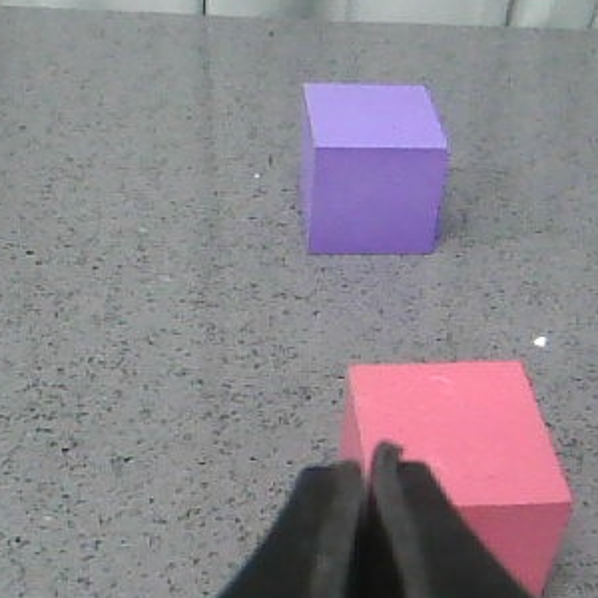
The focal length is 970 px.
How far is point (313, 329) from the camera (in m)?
0.427
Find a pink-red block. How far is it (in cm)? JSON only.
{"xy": [461, 415], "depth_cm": 31.1}
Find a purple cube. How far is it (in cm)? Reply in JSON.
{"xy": [375, 150], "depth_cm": 43.7}
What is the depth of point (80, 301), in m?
0.429
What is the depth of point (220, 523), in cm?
34.3
